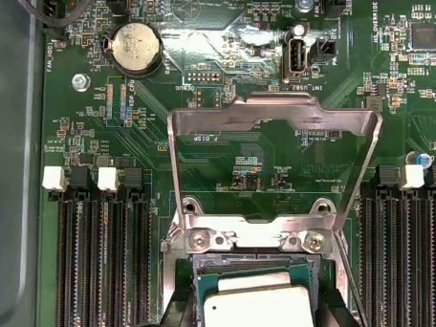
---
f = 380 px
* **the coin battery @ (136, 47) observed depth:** 15.5 centimeters.
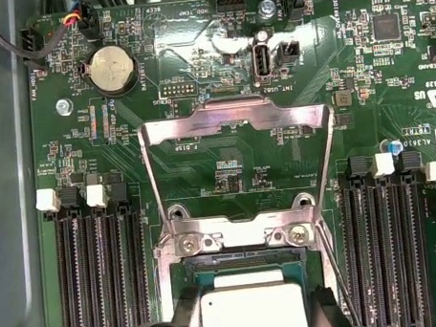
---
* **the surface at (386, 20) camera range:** 16.5 centimeters.
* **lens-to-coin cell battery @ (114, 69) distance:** 16.3 centimeters.
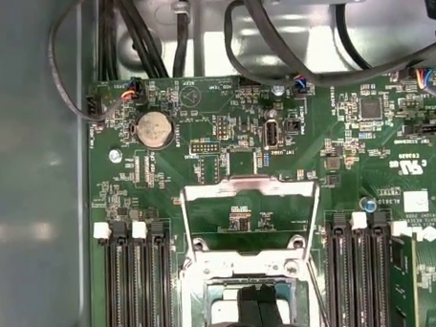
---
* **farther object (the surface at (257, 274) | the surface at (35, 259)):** The surface at (257, 274).
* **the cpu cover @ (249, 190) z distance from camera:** 20.5 centimeters.
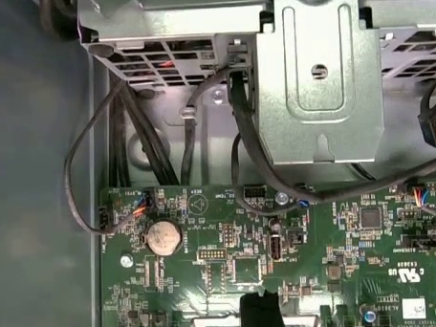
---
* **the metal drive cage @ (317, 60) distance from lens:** 14.7 centimeters.
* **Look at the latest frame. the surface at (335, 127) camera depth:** 14.6 centimeters.
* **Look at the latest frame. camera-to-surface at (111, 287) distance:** 23.1 centimeters.
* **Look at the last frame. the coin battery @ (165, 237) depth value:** 22.4 centimeters.
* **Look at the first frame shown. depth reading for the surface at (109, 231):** 15.4 centimeters.
